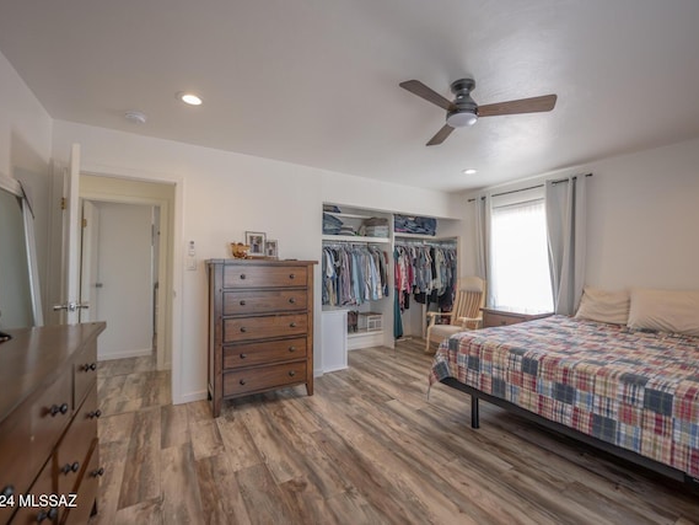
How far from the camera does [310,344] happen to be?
3.06 m

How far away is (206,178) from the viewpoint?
3.10m

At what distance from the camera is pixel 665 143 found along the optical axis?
287cm

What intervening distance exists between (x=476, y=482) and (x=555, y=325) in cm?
177

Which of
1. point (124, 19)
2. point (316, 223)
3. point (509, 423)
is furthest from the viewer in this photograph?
point (316, 223)

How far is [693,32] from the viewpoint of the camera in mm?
1482

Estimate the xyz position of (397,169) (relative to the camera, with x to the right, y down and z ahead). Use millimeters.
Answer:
(558, -1068, 3700)

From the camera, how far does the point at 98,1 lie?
1413 mm

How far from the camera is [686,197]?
9.26 ft

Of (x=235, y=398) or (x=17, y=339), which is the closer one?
(x=17, y=339)

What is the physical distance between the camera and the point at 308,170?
364cm

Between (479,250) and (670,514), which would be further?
(479,250)

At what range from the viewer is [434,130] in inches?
104

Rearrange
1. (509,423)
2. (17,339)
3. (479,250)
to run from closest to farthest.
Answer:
(17,339), (509,423), (479,250)

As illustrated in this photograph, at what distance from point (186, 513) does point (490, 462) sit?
1732mm

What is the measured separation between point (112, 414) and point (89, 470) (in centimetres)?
160

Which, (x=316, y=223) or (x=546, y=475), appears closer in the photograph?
(x=546, y=475)

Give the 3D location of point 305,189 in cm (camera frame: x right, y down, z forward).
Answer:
(-48, -80, 360)

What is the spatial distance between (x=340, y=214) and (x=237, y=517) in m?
3.46

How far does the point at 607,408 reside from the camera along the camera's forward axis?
167cm

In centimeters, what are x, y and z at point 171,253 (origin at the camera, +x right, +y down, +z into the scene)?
(-198, -10, 371)

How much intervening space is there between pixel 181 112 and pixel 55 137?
1.03 metres

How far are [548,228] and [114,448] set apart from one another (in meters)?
4.43
